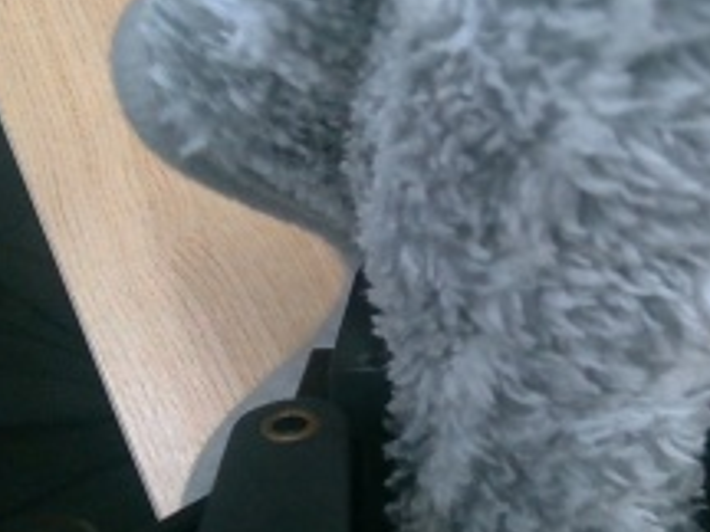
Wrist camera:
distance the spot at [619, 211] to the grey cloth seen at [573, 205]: 4 millimeters.
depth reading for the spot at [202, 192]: 162 millimeters.
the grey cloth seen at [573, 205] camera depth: 62 millimeters.
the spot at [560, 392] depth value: 66 millimeters.
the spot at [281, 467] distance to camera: 67 millimeters.
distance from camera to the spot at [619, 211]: 61 millimeters.
